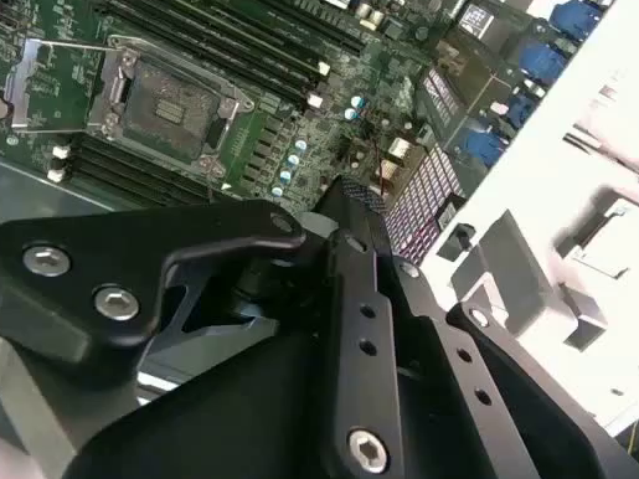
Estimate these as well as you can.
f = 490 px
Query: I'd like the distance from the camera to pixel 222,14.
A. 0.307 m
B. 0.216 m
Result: A.
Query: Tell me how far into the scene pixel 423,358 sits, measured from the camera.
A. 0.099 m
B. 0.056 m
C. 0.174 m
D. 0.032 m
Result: A.
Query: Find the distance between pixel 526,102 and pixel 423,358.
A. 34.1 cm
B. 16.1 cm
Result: B.
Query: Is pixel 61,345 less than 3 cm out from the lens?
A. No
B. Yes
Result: A.
